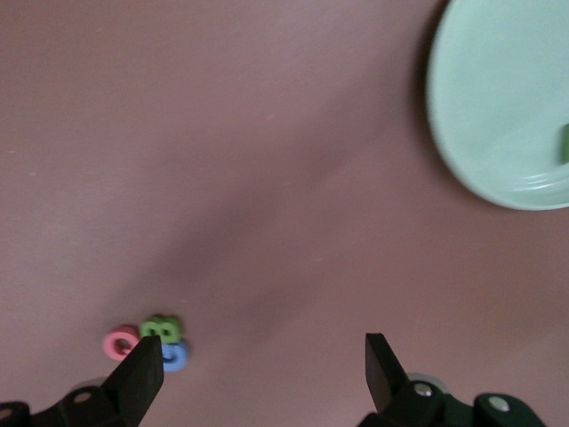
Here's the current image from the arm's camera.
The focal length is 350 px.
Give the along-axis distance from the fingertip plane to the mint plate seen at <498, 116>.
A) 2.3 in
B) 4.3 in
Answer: B) 4.3 in
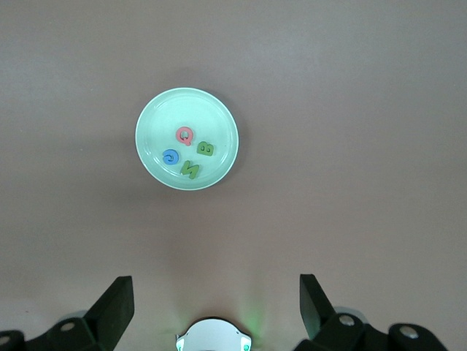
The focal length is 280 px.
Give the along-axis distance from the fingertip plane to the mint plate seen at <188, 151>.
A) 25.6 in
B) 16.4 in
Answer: B) 16.4 in
